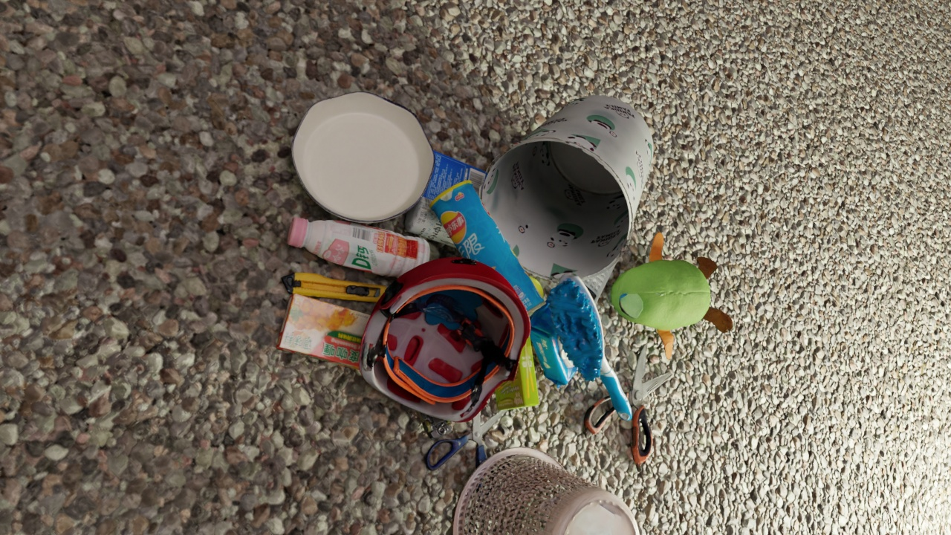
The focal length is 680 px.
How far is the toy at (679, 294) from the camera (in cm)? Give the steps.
Edges: (648, 254), (731, 328)
Actual span across the line of sight ~ 19.8 cm
Span in pixels = sqrt((731 - 648)**2 + (328 - 254)**2) = 111 px
Distance from the camera = focal length * actual span / span in pixels = 680 * 19.8 / 111 = 121.3 cm
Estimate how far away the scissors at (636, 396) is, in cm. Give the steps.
Edges: (647, 353), (583, 425)
Actual span across the line of sight ~ 16.4 cm
Span in pixels = sqrt((647 - 583)**2 + (425 - 353)**2) = 96 px
Distance from the camera = focal length * actual span / span in pixels = 680 * 16.4 / 96 = 116.2 cm
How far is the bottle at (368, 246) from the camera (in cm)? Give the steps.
Edges: (291, 226), (430, 259)
Actual span across the line of sight ~ 20.5 cm
Span in pixels = sqrt((430 - 291)**2 + (259 - 226)**2) = 143 px
Distance from the camera = focal length * actual span / span in pixels = 680 * 20.5 / 143 = 97.5 cm
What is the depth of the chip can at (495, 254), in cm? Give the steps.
Edges: (447, 188), (529, 315)
Actual span across the line of sight ~ 21.8 cm
Span in pixels = sqrt((529 - 447)**2 + (315 - 188)**2) = 151 px
Distance from the camera = focal length * actual span / span in pixels = 680 * 21.8 / 151 = 98.2 cm
